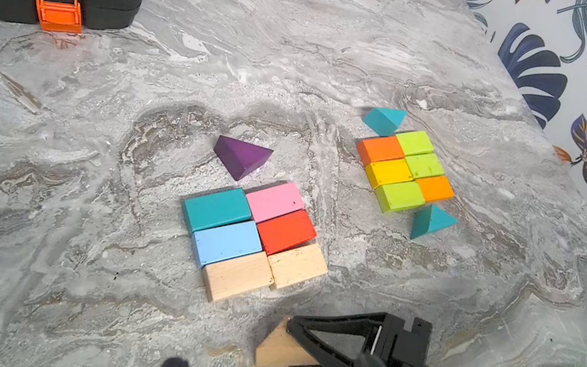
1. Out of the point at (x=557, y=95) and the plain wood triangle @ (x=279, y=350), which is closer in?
The plain wood triangle @ (x=279, y=350).
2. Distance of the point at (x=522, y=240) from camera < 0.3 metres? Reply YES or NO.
NO.
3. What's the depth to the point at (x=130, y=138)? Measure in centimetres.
Approx. 34 centimetres.
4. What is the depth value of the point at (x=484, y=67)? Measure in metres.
Approx. 0.70 metres.
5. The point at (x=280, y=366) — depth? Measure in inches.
Approx. 12 inches.
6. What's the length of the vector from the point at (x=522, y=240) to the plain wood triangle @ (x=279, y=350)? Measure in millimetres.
Approx. 411 millimetres.
